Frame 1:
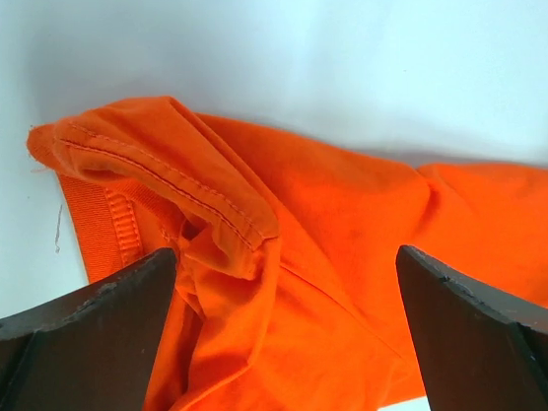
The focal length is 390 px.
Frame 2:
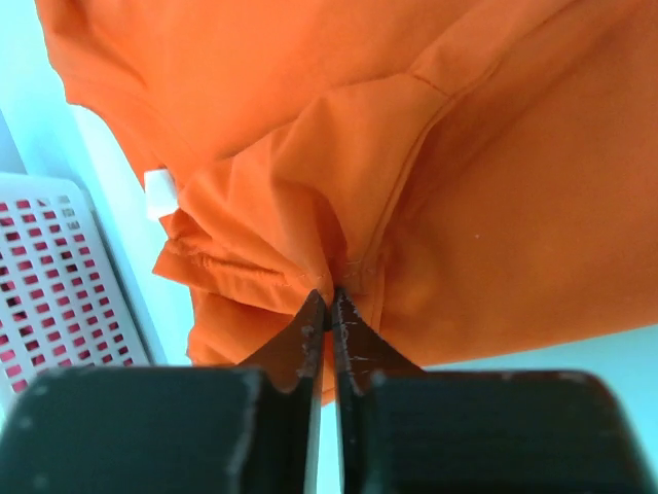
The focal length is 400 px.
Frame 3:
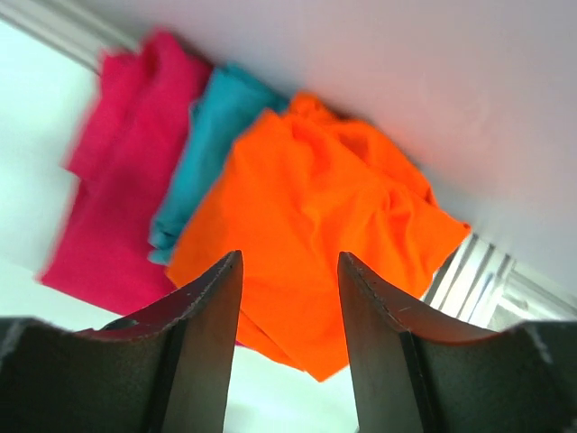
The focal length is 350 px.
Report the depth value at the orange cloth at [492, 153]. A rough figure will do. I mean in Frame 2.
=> Roughly 0.12 m.
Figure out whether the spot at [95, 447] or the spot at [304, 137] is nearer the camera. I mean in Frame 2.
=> The spot at [95, 447] is nearer.
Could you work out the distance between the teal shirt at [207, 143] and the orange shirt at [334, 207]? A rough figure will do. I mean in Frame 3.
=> Somewhere around 0.12 m.
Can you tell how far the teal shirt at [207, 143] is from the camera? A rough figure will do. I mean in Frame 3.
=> It's about 0.30 m away.
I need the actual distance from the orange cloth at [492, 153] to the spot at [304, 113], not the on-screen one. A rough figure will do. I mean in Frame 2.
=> I'd say 0.06 m.
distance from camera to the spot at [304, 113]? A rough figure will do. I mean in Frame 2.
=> Maybe 0.13 m.
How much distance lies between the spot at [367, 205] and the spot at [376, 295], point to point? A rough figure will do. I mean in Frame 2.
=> roughly 0.04 m
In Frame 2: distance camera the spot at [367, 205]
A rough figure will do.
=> 0.14 m from the camera.
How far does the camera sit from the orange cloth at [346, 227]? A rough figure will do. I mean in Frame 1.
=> Close to 0.21 m.
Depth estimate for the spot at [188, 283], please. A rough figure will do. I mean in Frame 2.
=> Close to 0.20 m.
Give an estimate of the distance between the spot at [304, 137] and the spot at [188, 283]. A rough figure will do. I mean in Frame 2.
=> Roughly 0.11 m.
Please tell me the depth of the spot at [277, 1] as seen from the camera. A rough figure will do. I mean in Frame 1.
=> Approximately 0.19 m.
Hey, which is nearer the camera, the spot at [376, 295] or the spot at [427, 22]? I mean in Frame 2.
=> The spot at [427, 22] is closer.
